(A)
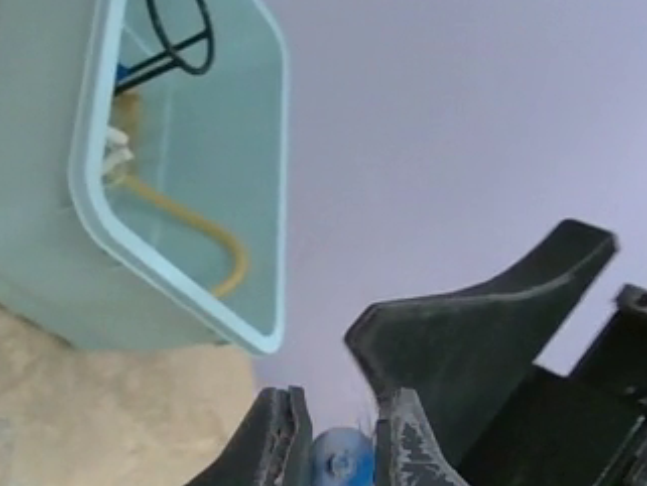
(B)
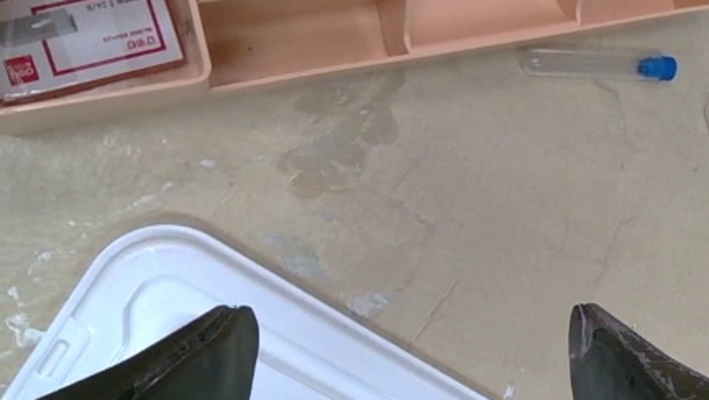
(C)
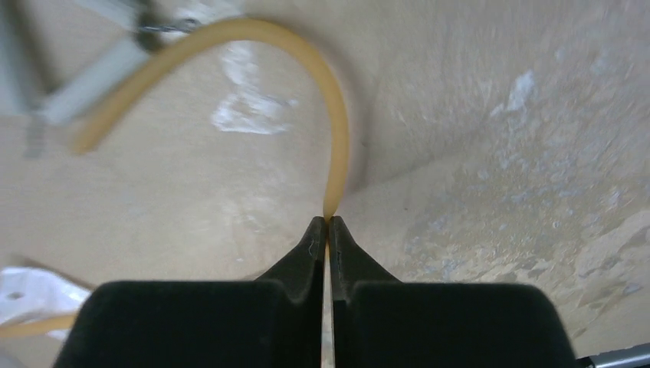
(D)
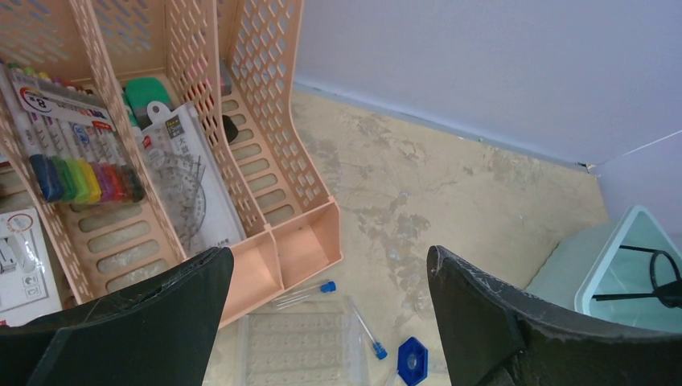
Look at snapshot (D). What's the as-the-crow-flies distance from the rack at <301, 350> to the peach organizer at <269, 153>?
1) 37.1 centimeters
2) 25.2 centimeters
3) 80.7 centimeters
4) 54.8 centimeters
2
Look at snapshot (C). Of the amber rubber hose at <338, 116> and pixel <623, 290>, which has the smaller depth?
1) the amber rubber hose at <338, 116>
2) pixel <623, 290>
1
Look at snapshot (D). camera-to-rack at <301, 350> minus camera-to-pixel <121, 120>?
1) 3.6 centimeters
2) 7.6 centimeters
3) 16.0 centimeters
2
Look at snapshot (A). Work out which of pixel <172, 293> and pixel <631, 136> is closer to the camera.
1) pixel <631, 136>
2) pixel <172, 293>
2
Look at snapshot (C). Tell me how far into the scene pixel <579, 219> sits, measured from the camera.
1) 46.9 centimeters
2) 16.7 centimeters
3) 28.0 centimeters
2
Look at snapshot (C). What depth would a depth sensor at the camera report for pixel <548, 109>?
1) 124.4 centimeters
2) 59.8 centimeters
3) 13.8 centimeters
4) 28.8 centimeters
3
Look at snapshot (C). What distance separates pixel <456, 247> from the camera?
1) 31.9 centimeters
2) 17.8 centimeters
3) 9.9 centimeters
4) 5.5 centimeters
2
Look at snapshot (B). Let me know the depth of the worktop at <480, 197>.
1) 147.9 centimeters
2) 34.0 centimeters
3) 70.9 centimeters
2
